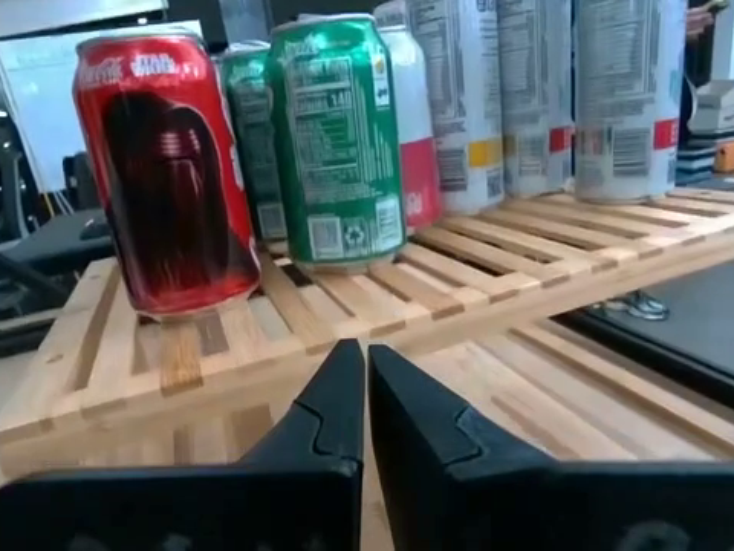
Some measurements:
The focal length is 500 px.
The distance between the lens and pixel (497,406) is 423 mm.
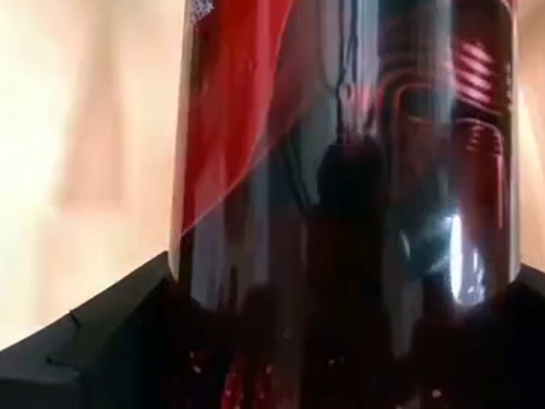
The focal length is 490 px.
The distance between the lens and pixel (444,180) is 73 mm.
